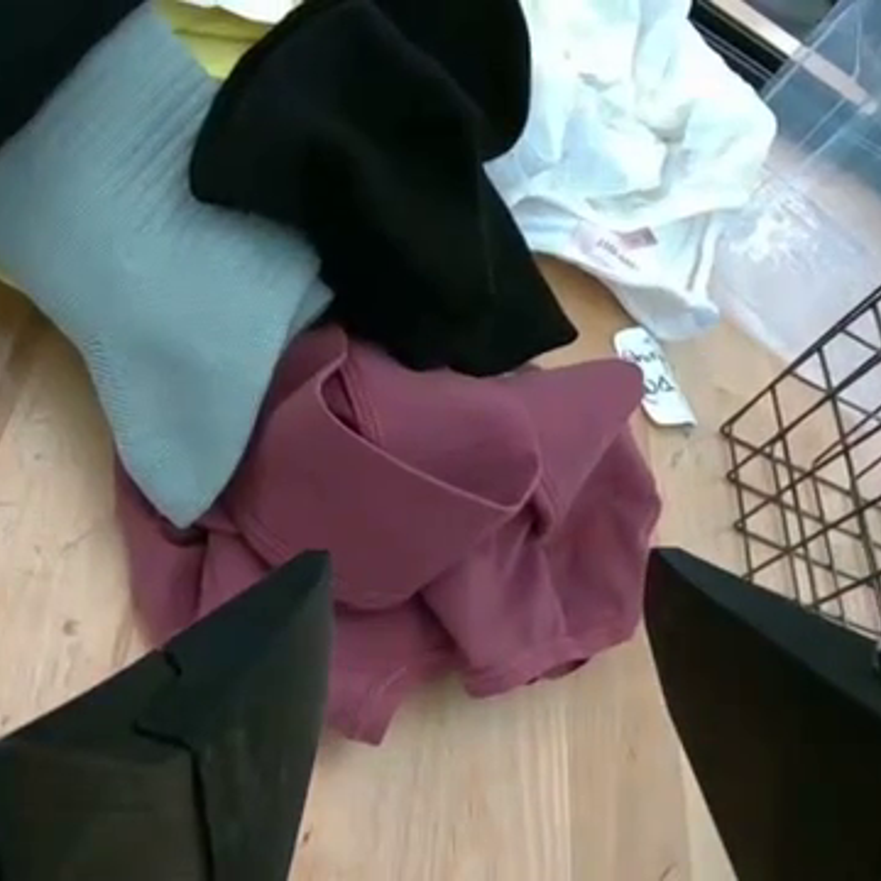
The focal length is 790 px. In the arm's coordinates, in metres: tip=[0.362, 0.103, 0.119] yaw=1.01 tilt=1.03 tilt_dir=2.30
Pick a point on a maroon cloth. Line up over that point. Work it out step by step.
Maroon cloth: at (456, 529)
Spot straight below the gripper: (240, 766)
Offset right in the picture: about 0.031 m
Offset up in the picture: about 0.046 m
Picture right, in the arm's axes = (cos(yaw), sin(yaw)) = (cos(1.01), sin(1.01)) = (0.532, 0.847)
Picture up, in the arm's axes = (-sin(yaw), cos(yaw)) = (-0.847, 0.532)
Move = offset right * picture right + offset up * picture up = 0.031 * (0.532, 0.847) + 0.046 * (-0.847, 0.532) = (-0.022, 0.051) m
Target = tip + move = (0.362, 0.103) + (-0.022, 0.051) = (0.340, 0.154) m
Length of the move = sqrt((-0.022)^2 + 0.051^2) = 0.056 m
Already lined up (within 0.02 m)? 0.056 >= 0.02, so no
